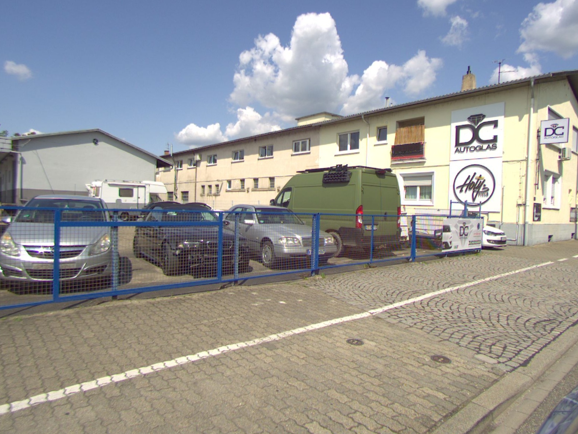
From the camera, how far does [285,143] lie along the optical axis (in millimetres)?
29524

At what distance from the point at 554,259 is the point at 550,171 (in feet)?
27.1

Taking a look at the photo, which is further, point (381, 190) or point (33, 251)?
point (381, 190)

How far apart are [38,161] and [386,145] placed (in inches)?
1019

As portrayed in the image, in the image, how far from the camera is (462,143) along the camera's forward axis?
1931 cm

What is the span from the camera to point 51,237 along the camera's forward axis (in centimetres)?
452

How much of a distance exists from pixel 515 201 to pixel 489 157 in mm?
2324

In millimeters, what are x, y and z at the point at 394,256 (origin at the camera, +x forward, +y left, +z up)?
(11258, -3137, -1144)

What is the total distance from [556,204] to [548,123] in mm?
4750

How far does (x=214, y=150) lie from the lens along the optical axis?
3741cm

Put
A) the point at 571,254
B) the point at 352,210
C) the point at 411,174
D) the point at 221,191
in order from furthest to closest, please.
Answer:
the point at 221,191
the point at 411,174
the point at 571,254
the point at 352,210

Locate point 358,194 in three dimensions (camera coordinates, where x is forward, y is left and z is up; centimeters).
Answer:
(1023, -188, 59)

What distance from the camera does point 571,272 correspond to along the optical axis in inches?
383

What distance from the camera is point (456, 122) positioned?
64.0ft

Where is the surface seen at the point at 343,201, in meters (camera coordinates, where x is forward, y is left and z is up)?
(10.60, -1.53, 0.42)

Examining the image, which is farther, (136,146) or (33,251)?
(136,146)

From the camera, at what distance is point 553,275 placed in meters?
8.91

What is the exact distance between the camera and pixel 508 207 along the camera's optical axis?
703 inches

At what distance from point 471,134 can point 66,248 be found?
19.0m

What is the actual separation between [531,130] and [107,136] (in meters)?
30.3

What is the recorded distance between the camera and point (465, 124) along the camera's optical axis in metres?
19.2

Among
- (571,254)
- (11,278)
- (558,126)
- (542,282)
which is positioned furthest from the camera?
(558,126)
